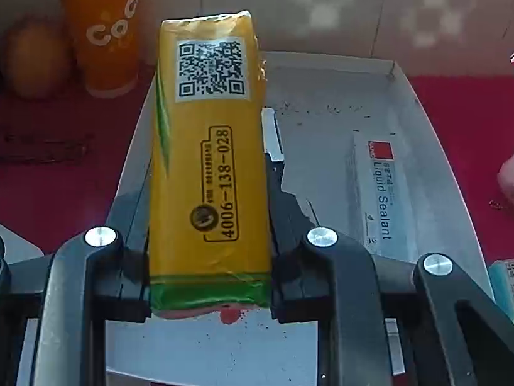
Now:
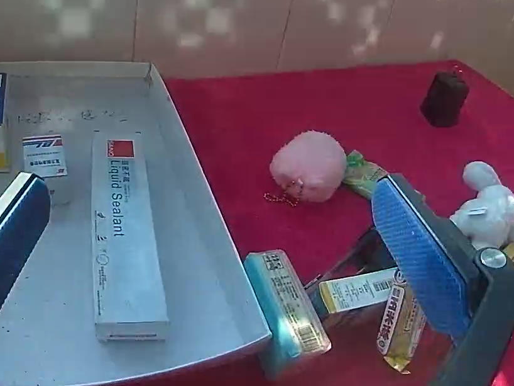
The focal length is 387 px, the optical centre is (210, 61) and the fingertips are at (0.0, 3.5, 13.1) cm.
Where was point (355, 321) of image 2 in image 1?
out of view
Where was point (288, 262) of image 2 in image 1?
out of view
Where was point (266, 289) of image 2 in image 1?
[507, 294]
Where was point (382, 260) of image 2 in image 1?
out of view
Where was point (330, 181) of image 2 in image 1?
out of view
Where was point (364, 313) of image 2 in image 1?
out of view
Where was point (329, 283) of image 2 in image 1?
out of view
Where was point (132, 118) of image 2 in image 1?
[375, 115]
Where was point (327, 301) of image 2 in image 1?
out of view
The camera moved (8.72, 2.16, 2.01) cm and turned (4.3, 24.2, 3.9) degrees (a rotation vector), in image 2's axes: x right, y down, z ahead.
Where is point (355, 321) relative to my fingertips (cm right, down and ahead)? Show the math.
Same point in image 1: out of view, so can't triangulate
Depth by eye ≈ 20.1 cm
Right of the camera ≈ 9.6 cm
Down from the camera ≈ 17.2 cm
Offset = (right, down, depth) − fingertips = (9.6, 17.2, 20.1) − (0.0, 3.5, 13.1) = (9.6, 13.7, 7.0) cm
Between the fingers? no
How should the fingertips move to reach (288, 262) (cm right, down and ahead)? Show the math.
Same point in image 1: out of view, so can't triangulate
Depth by eye ≈ 20.9 cm
Right of the camera ≈ 4.7 cm
Down from the camera ≈ 12.1 cm
Offset = (right, down, depth) − fingertips = (4.7, 12.1, 20.9) − (0.0, 3.5, 13.1) = (4.7, 8.6, 7.8) cm
Between the fingers? no
